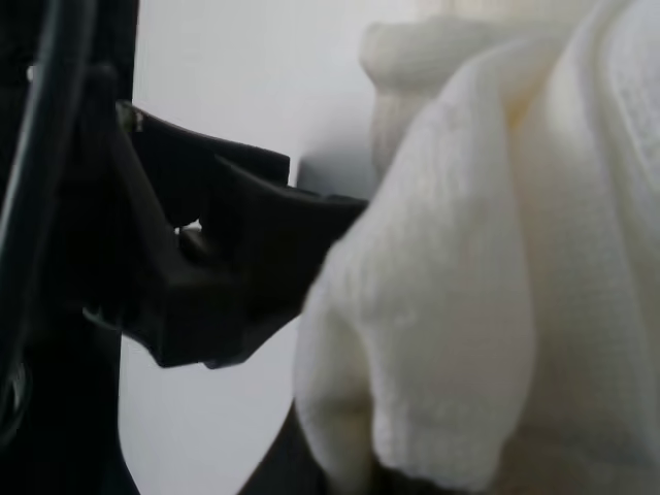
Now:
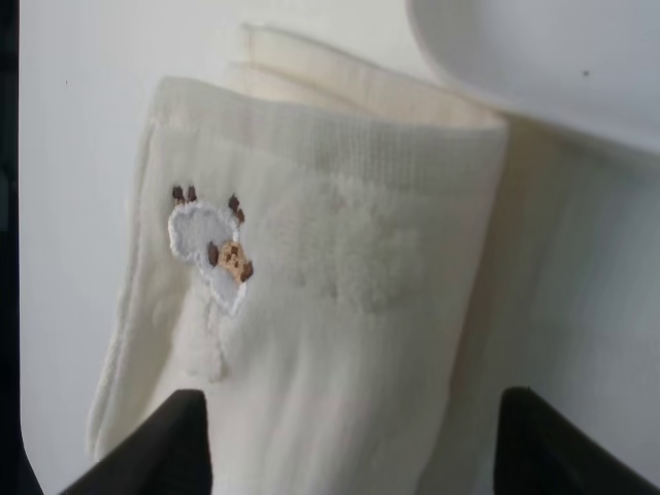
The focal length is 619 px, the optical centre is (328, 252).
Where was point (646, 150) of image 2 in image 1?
out of view
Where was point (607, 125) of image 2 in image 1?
out of view
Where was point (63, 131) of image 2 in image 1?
[182, 107]
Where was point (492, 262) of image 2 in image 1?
out of view
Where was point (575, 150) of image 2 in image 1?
out of view
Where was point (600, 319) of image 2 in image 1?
out of view
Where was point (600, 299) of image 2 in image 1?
out of view
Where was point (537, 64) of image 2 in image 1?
out of view
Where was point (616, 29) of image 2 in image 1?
out of view
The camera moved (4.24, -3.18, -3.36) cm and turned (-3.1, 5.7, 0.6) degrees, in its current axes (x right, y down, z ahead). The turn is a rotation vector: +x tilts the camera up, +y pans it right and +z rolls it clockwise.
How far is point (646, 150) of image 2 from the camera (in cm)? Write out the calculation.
Match in image 1: out of view, so can't triangulate
Estimated depth: about 11.9 cm
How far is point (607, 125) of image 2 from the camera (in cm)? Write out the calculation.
Match in image 1: out of view, so can't triangulate
Estimated depth: about 12.3 cm
